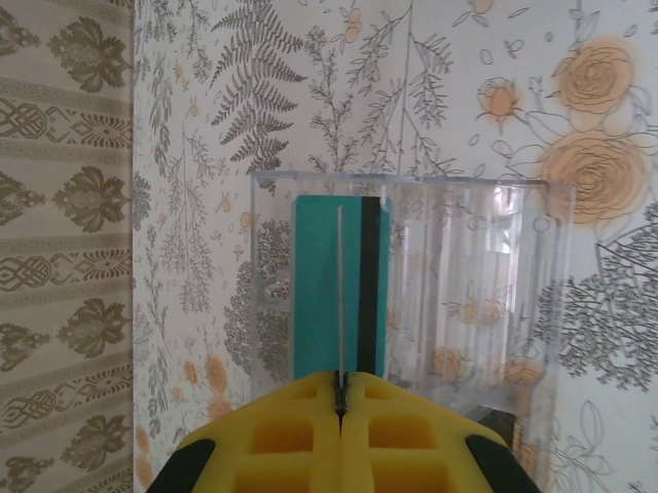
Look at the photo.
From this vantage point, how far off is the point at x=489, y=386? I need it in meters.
The depth is 0.207 m.
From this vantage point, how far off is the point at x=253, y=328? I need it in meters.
The depth is 0.313 m.
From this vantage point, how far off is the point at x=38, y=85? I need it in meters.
The depth is 0.361 m.
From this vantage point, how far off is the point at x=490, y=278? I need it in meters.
The depth is 0.202 m.
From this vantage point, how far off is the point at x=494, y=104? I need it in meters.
The depth is 0.194 m.
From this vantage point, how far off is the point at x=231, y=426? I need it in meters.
The depth is 0.067 m.
